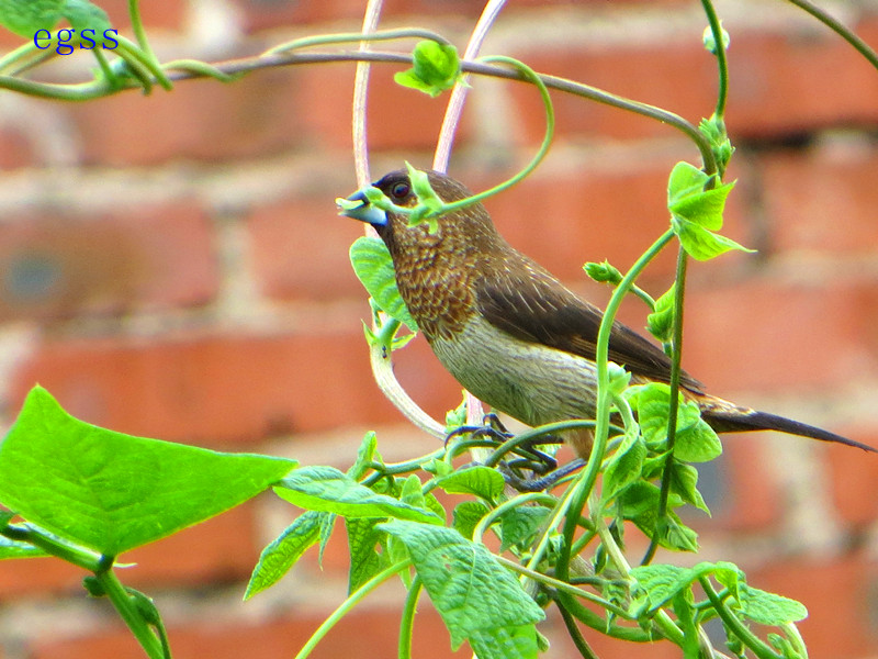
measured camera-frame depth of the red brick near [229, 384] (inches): 35.5
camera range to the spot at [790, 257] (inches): 36.1
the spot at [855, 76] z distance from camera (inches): 36.4
